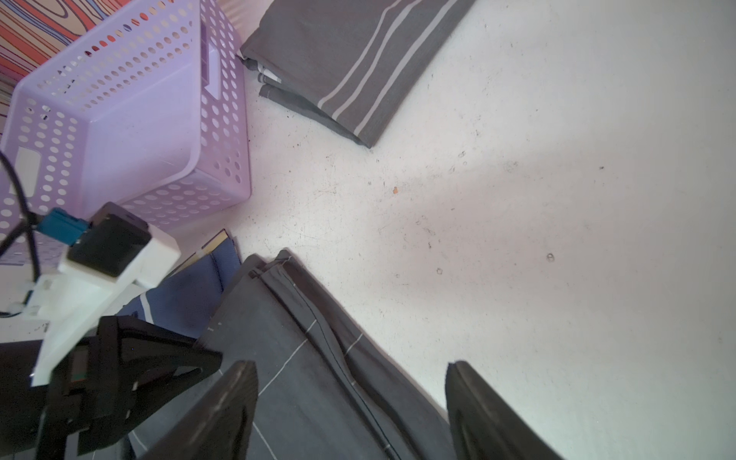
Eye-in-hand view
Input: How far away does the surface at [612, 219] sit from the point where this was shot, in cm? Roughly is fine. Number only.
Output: 19
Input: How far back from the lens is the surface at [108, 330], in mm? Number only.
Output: 187
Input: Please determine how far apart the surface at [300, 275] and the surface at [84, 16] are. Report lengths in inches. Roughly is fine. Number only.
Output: 25
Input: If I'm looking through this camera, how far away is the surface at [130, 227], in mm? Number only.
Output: 161
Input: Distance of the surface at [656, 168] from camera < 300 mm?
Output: yes
